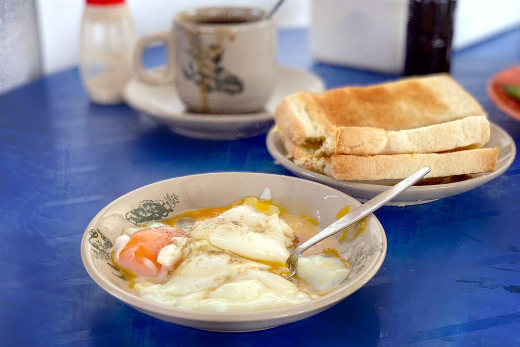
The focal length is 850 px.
**What's the 3D distance the toasted bread slice at <376, 107> to the white saucer at <215, 124>? Answer in a sentence.**
It's about 109 millimetres.

**length the white saucer at <215, 124> please
Answer in a sentence.**
My estimate is 140 millimetres.

**open gripper how much for the coffee cup at <217, 59>? Answer in a sentence.**
It's about 75 millimetres across.

**Need depth of the toasted bread slice at <376, 107> from the camera. Tell me briefly.**
Roughly 564 millimetres from the viewpoint.

**Estimate the actual length of the toasted bread slice at <376, 107>. Answer in a sentence.**
I'd put the toasted bread slice at <376, 107> at 132 millimetres.

**If you stretched a string from the metal spoon in bowl at <354, 216> straight to the coffee cup at <217, 59>, how long would it be? Tell me briefly.**
Just about 207 millimetres.

